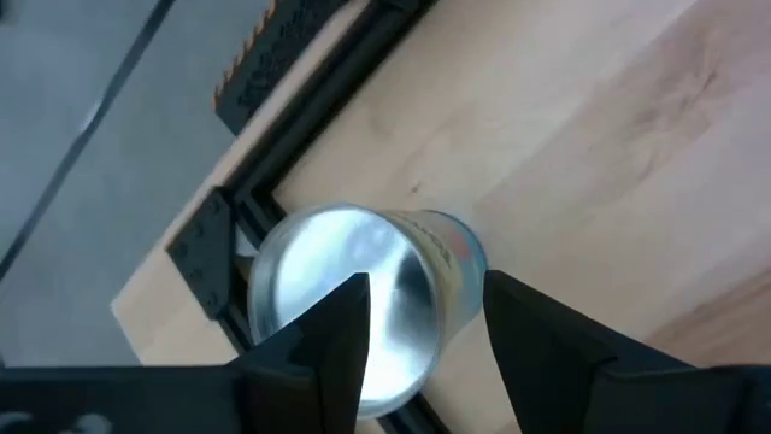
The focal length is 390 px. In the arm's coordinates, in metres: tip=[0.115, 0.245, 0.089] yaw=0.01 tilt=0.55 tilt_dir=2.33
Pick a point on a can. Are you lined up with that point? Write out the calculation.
Can: pixel (416, 248)
Going straight down, the gripper lands at: (435, 285)
Error right in the picture ≈ -0.006 m
Error up in the picture ≈ 0.011 m
Picture right, in the arm's axes = (cos(yaw), sin(yaw)) = (cos(0.01), sin(0.01)) = (1.000, 0.010)
Picture up, in the arm's axes = (-sin(yaw), cos(yaw)) = (-0.010, 1.000)
Move = error right × picture right + error up × picture up = -0.006 × (1.000, 0.010) + 0.011 × (-0.010, 1.000) = (-0.006, 0.011) m
Target = tip + move = (0.115, 0.245) + (-0.006, 0.011) = (0.109, 0.256) m
Distance to move = √((-0.006)² + 0.011²) = 0.013 m
Lined up (within 0.02 m)? 0.013 < 0.02, so yes
